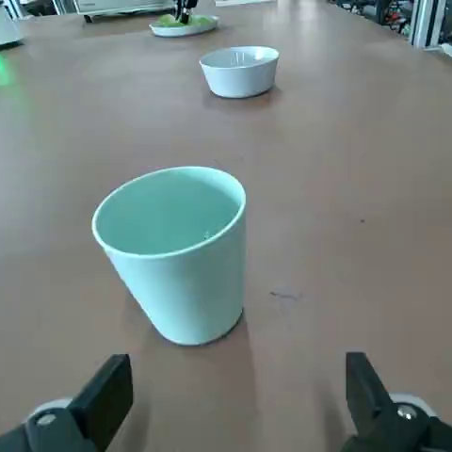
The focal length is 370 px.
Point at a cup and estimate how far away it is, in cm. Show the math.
Position in the image: (169, 230)
Edge pixels: (169, 169), (169, 339)
Apparent span = 339 - 169 = 170 px
Real span ≈ 9.8 cm
Distance from the camera = focal length × real span / apparent span = 370 × 9.8 / 170 = 21.3 cm
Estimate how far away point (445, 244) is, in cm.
26.6
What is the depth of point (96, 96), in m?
0.599
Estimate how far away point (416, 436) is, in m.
0.086
